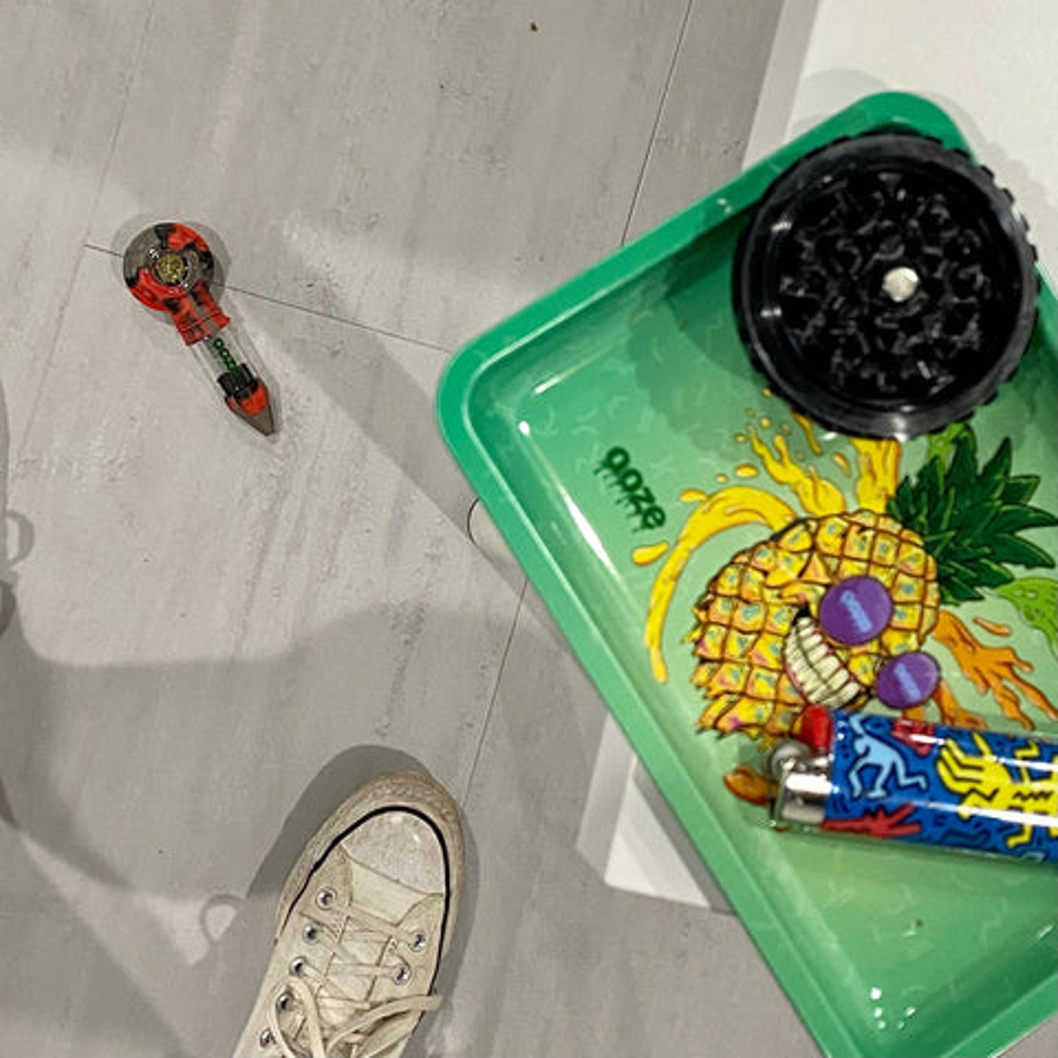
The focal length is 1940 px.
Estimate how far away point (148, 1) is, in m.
1.06
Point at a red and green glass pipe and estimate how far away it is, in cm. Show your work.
Pixel: (197, 314)
Edges: (146, 230), (270, 433)
Span in the image = √((270 − 146)² + (433 − 230)²) = 238 px
True span ≈ 12.7 cm
Depth = focal length × true span ÷ span in the image = 1940 × 12.7 ÷ 238 = 103.5 cm
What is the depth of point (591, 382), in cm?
88.8
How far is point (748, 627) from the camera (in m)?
0.89
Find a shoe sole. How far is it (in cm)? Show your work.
Pixel: (373, 803)
Edges: (289, 873), (459, 814)
Span in the image = √((459 − 289)² + (873 − 814)²) = 180 px
True span ≈ 9.7 cm
Depth = focal length × true span ÷ span in the image = 1940 × 9.7 ÷ 180 = 104.5 cm
